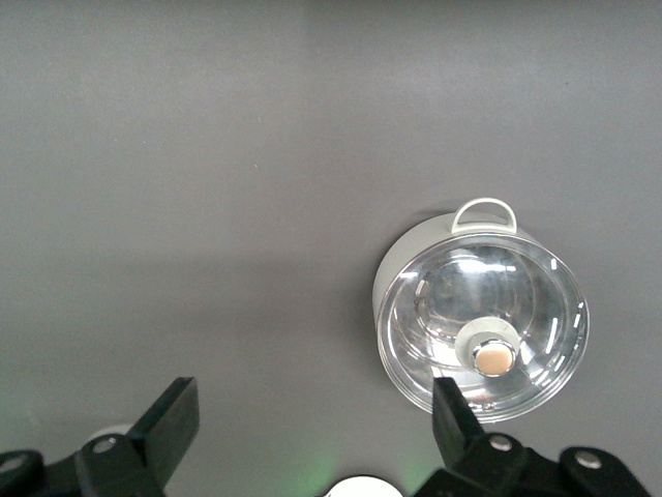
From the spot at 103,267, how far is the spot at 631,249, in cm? 77.8 cm
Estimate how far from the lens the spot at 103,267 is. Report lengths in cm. 62.2 cm
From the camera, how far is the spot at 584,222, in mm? 548 mm
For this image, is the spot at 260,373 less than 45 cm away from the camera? No
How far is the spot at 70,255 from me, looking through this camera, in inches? 24.5 in
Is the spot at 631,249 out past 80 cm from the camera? No
